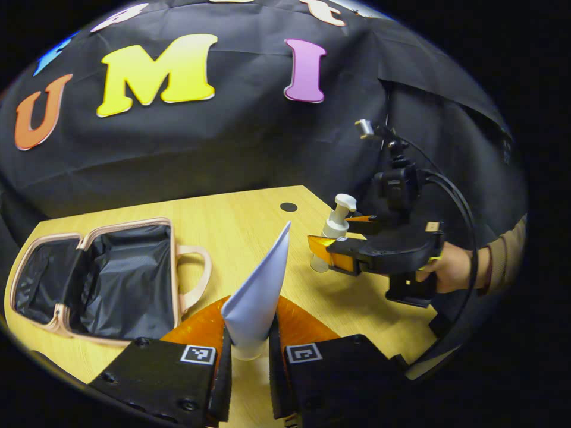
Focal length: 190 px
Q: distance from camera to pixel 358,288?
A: approximately 346 millimetres
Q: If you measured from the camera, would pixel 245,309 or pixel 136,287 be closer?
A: pixel 245,309
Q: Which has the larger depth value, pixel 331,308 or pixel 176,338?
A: pixel 331,308
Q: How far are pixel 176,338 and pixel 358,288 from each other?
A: approximately 365 millimetres
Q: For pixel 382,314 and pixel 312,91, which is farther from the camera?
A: pixel 312,91
